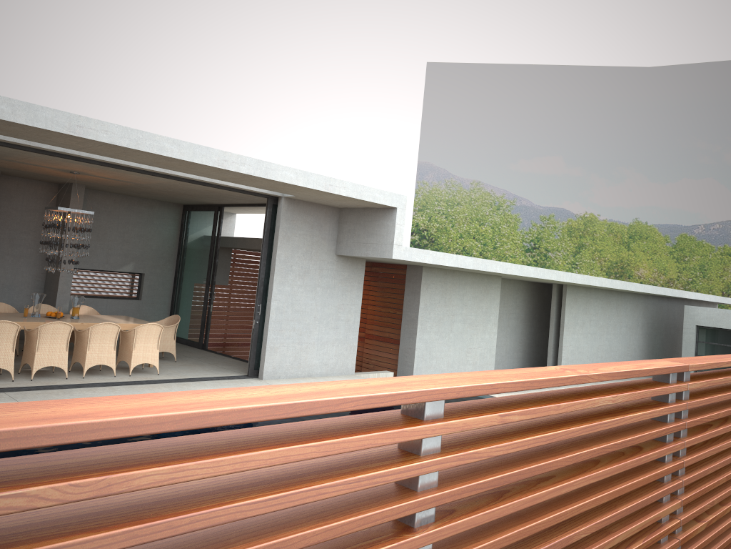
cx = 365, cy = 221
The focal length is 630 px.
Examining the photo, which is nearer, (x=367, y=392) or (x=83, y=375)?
(x=367, y=392)

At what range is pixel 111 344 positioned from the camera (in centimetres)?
996

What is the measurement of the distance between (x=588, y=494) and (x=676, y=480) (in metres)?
0.89

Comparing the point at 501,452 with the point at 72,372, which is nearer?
the point at 501,452

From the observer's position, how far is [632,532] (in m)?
2.42

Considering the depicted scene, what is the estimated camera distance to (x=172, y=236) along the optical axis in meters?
15.1

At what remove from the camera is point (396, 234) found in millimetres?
11351

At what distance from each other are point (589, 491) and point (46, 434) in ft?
6.42

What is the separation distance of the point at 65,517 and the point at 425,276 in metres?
13.5

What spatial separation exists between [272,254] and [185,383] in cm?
265

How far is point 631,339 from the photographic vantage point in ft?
75.0

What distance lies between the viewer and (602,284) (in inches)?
692

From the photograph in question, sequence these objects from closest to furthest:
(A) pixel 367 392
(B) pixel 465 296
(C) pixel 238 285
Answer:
(A) pixel 367 392 < (B) pixel 465 296 < (C) pixel 238 285

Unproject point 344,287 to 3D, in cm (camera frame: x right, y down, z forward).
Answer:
(-42, 130, 1251)

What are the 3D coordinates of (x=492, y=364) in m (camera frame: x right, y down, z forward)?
(3.31, 3.72, 16.37)

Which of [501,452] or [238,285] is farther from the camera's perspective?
[238,285]

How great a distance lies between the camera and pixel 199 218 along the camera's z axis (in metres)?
14.7

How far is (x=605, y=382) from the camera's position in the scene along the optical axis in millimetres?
20571

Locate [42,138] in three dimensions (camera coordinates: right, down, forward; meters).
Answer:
(-3.95, -1.01, 7.71)

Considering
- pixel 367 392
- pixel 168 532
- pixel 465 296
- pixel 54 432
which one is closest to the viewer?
pixel 54 432

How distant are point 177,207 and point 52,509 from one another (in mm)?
14739

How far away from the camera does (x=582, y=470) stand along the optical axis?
7.23ft

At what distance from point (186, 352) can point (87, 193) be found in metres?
4.07
